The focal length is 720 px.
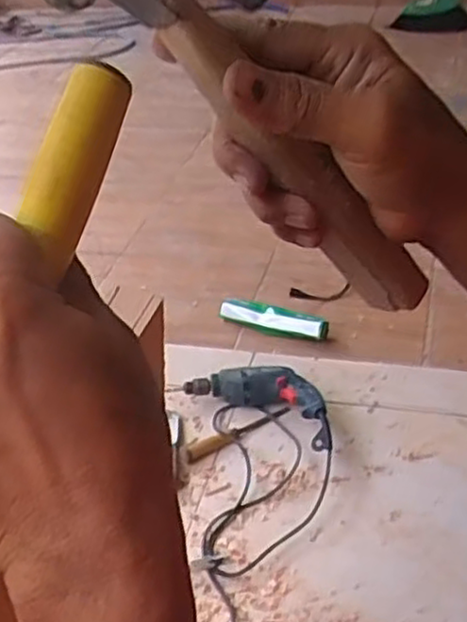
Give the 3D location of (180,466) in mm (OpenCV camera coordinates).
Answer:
(-89, 264, 1203)

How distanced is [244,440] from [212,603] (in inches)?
12.30

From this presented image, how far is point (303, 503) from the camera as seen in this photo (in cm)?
112.7

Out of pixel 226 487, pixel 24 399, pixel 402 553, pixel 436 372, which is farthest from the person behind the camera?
pixel 436 372

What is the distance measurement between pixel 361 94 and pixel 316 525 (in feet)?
2.871

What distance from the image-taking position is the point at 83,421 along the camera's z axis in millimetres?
239

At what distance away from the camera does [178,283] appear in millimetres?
1798

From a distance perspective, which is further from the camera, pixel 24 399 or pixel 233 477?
pixel 233 477

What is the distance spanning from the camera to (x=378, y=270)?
39.5 cm

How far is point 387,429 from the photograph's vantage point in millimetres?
1232

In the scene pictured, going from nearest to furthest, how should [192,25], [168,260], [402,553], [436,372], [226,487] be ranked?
[192,25], [402,553], [226,487], [436,372], [168,260]

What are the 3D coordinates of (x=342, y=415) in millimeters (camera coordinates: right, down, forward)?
(196, 187, 1276)

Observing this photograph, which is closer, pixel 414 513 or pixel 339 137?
pixel 339 137

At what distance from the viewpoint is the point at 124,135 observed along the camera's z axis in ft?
8.490

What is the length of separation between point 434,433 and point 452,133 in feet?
3.148

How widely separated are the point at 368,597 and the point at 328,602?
0.184 feet

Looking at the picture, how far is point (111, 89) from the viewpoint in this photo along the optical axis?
0.283m

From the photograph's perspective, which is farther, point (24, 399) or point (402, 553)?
point (402, 553)

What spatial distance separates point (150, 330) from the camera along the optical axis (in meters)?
0.444

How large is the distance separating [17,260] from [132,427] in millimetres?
70

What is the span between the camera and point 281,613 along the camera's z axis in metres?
0.972

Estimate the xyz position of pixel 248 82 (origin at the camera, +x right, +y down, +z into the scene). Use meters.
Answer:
(0.007, -0.095, 0.311)

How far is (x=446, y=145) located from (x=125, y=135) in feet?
7.735
